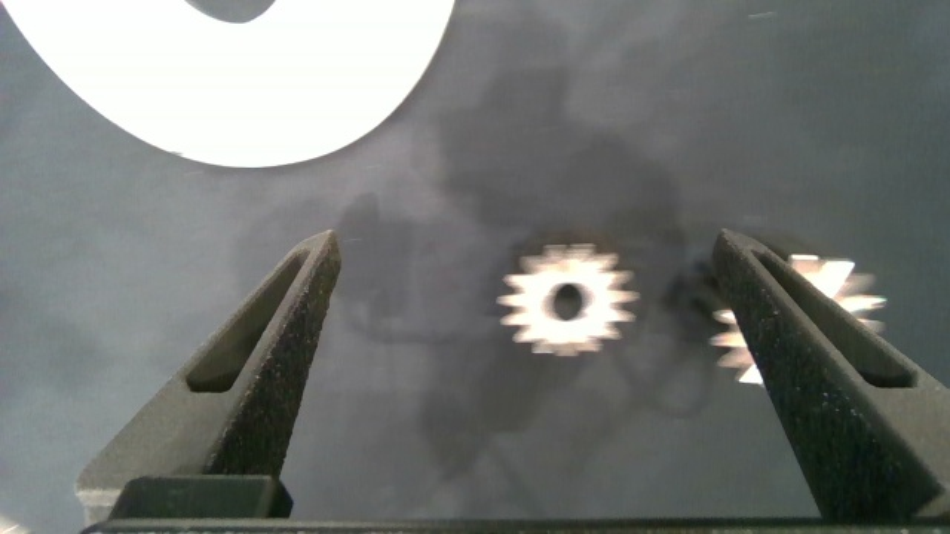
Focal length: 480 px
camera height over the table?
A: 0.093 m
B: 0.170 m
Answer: B
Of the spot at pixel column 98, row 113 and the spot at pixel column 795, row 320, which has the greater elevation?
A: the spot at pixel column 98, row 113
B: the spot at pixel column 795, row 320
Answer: B
